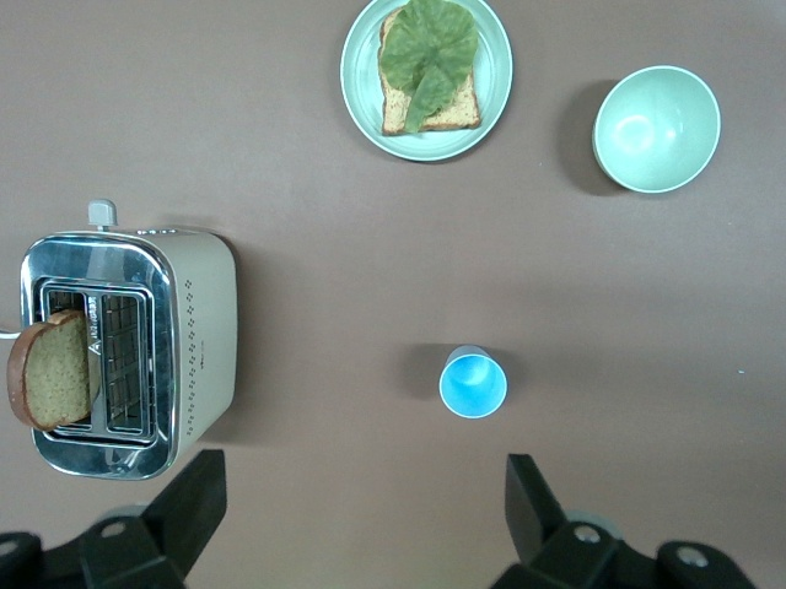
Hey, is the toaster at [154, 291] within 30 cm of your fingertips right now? Nope.
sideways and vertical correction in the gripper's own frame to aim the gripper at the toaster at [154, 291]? 21.9 cm left, then 4.5 cm up.
